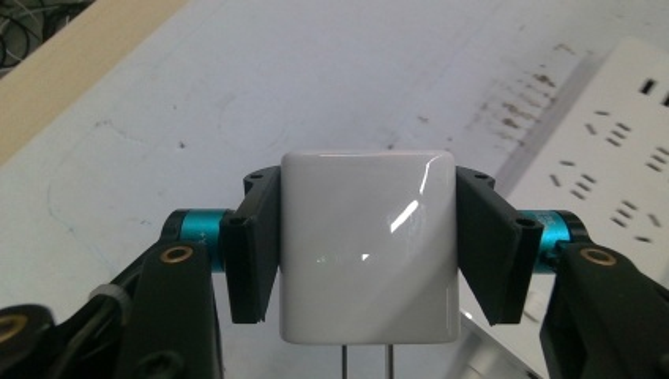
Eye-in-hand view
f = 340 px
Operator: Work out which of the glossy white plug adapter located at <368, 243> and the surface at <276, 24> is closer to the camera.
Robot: glossy white plug adapter located at <368, 243>
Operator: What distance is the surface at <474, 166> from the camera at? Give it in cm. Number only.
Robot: 23.2
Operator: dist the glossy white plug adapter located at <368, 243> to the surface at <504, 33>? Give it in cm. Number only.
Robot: 24.6
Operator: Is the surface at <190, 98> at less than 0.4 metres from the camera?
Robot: yes
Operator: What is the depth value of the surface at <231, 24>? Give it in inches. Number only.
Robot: 10.8
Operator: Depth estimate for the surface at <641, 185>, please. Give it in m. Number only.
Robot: 0.195
